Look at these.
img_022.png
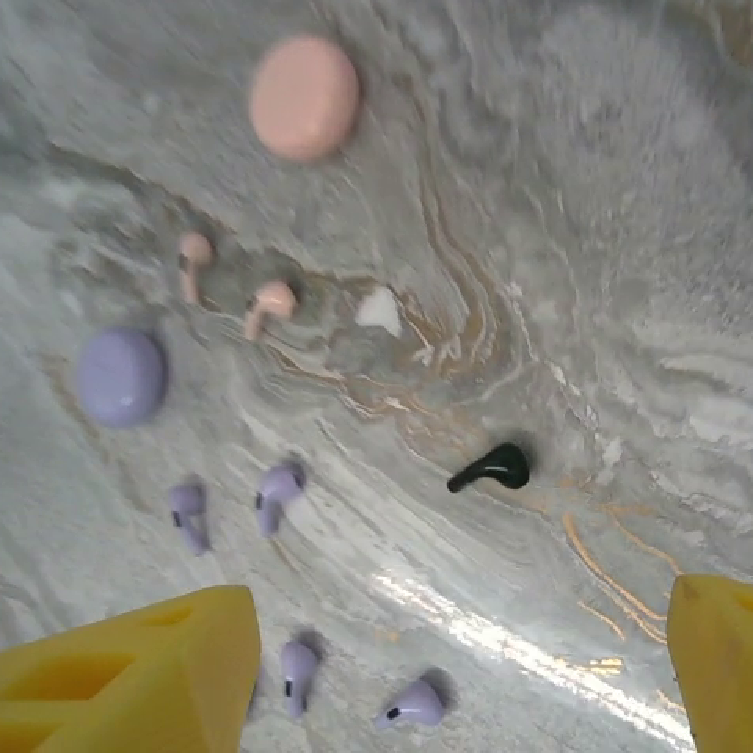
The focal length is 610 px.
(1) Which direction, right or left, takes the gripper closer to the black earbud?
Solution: right
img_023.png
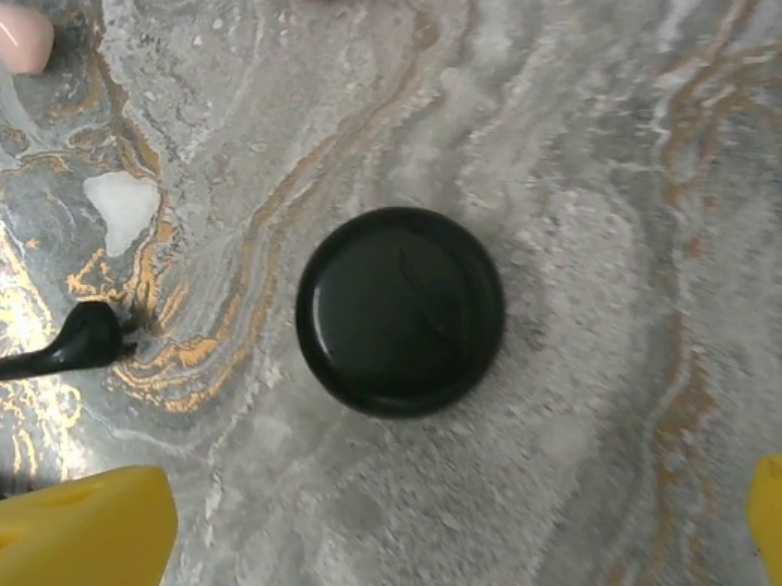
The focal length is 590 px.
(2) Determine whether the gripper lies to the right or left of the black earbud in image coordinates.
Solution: right
